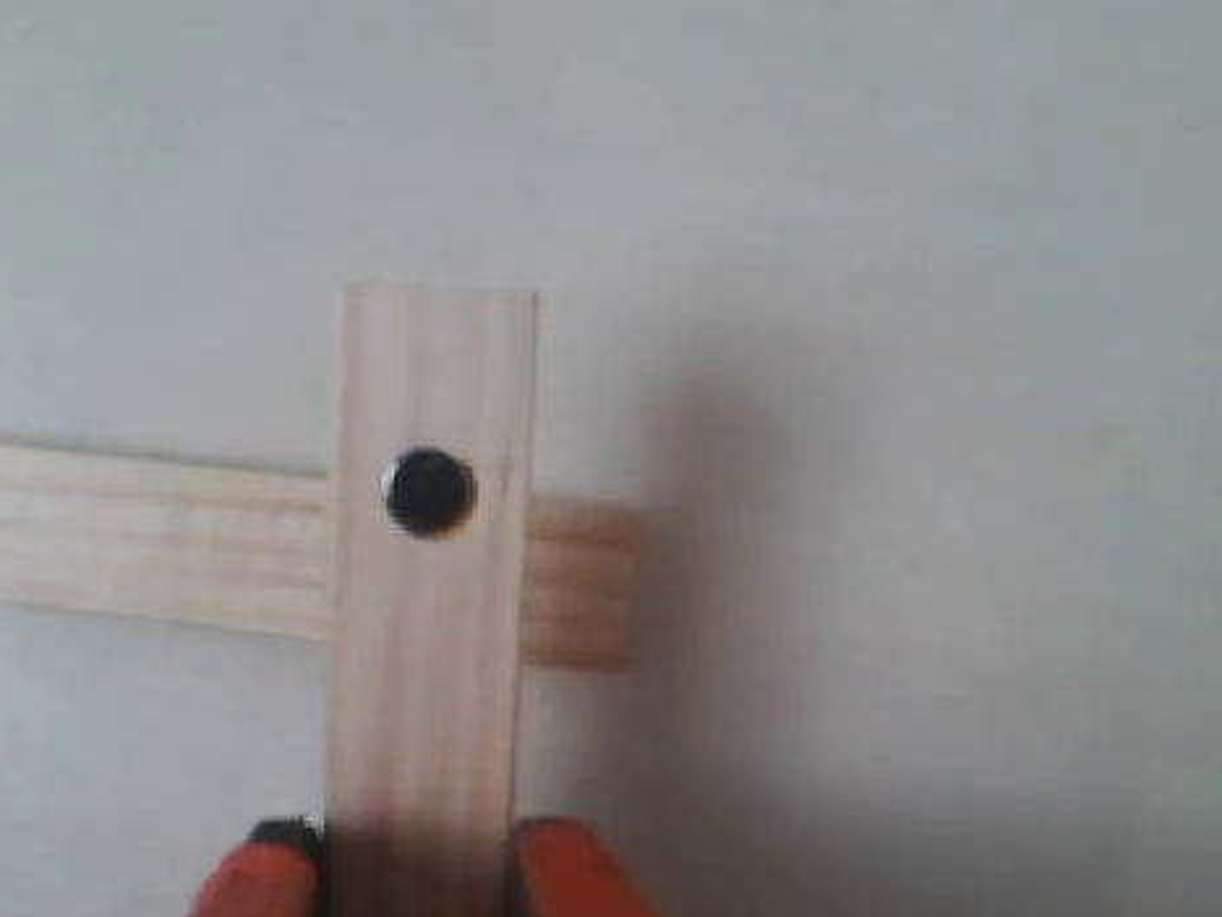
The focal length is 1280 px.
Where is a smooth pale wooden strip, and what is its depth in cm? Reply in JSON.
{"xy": [439, 364], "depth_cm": 10.2}
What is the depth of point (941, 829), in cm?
13.6
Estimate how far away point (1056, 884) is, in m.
0.135
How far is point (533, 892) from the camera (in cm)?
10.1
